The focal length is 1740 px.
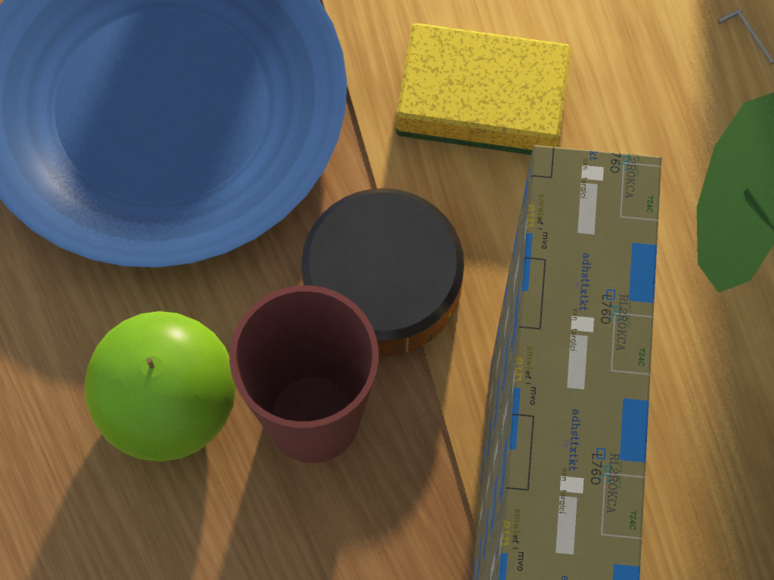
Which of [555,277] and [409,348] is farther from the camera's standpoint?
[409,348]

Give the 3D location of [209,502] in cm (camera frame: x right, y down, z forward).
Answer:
(-9.2, 11.0, 89.9)

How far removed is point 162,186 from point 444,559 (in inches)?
10.07

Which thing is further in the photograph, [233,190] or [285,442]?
[233,190]

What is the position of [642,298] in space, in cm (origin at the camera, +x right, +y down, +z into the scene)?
(9.3, 0.3, 63.1)

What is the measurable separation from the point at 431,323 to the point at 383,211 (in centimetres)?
6.6

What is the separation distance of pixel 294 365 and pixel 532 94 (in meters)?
0.198

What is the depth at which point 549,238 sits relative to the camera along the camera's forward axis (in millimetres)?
639

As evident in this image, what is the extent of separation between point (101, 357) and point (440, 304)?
0.572 ft

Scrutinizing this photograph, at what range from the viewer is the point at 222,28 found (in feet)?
3.233

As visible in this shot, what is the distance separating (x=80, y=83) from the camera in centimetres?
97.4

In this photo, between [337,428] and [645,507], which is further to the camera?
[645,507]

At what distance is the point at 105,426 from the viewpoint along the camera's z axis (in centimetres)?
86.0

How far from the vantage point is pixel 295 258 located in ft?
3.095

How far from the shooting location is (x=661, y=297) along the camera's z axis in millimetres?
933

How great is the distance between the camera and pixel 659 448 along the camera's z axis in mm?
905

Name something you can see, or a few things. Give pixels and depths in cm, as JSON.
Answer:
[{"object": "hex key", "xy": [750, 31], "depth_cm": 98.3}, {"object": "can", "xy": [388, 263], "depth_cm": 90.2}]

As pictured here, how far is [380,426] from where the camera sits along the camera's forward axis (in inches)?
35.91
